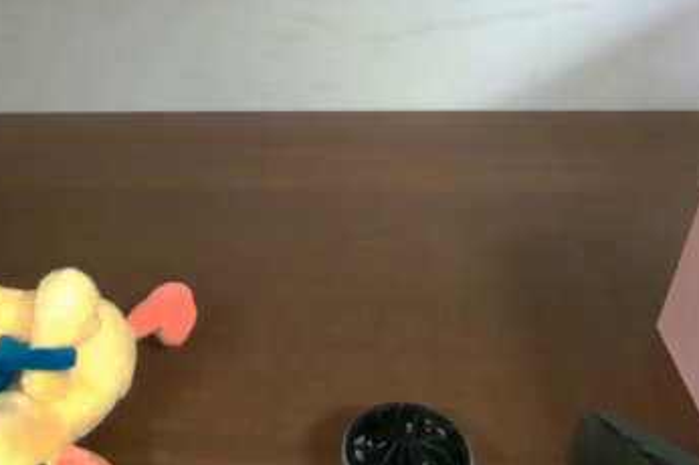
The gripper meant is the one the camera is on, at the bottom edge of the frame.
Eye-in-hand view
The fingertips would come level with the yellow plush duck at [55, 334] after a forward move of 16 cm.
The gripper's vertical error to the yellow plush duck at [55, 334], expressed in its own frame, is 9 cm down.
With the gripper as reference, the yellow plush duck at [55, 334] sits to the left.
